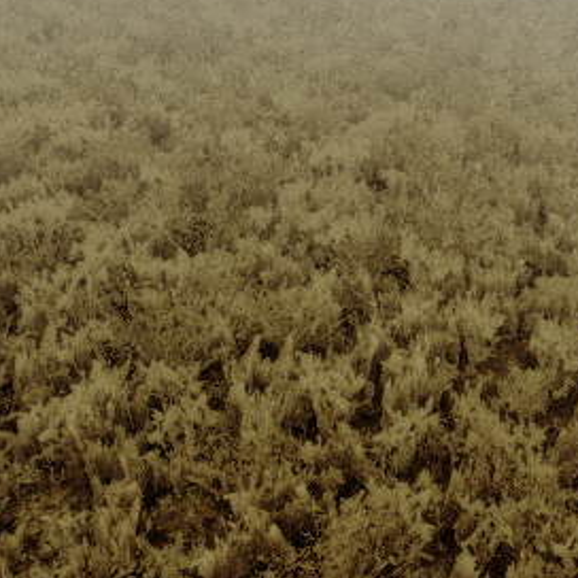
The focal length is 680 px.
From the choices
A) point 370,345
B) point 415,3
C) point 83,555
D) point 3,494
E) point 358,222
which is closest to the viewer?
point 83,555

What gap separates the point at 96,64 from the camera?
958 cm

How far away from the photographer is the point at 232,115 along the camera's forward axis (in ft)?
27.0

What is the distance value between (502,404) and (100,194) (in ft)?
14.6

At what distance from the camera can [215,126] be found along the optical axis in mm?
8102

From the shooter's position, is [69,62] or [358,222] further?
[69,62]

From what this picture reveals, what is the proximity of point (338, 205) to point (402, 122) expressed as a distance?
85.2 inches

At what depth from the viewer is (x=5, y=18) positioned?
38.8 ft

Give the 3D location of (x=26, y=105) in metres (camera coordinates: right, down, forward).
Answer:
(-2.90, -2.13, 8.23)

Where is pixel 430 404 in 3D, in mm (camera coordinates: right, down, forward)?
(910, 712, 4456)

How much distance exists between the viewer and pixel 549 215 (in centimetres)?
656

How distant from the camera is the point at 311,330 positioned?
5.10 metres

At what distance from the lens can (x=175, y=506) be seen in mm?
4425

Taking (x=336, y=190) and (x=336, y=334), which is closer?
(x=336, y=334)

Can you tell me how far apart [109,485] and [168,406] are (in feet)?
1.71

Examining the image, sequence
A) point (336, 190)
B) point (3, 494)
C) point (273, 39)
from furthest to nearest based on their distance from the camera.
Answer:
point (273, 39)
point (336, 190)
point (3, 494)

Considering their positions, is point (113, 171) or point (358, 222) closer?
point (358, 222)

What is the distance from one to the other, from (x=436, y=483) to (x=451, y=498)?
343 mm

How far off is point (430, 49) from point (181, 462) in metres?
8.67

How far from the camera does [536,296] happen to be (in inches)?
218

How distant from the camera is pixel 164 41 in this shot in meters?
11.2

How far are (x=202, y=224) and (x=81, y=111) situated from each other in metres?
2.16

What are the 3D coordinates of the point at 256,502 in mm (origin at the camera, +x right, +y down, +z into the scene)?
(-129, 1126, 4224)
